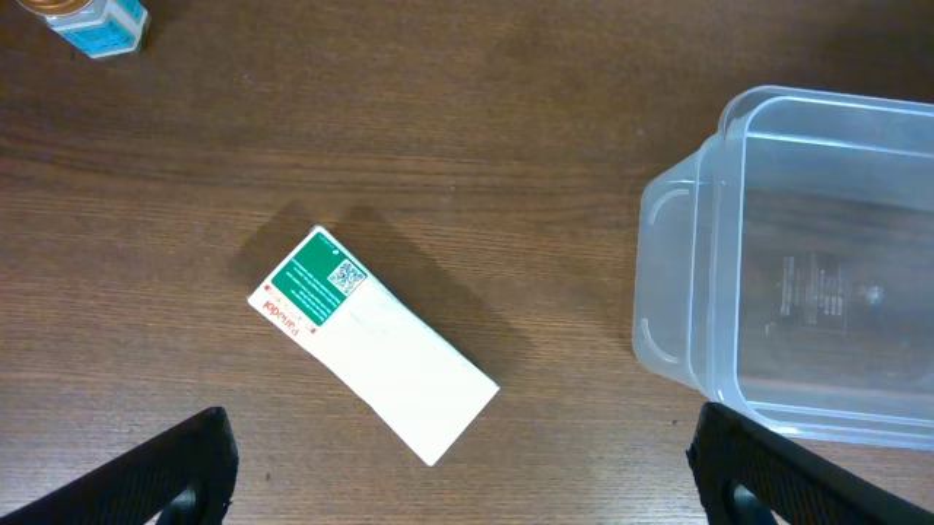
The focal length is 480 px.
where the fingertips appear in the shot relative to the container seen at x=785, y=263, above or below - below
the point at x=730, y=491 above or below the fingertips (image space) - below
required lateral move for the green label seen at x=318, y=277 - left
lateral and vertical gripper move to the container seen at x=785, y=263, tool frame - right 0.189 m, then down 0.051 m
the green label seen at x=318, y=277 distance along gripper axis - 0.132 m
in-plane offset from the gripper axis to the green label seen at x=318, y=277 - left 0.072 m, then down 0.035 m
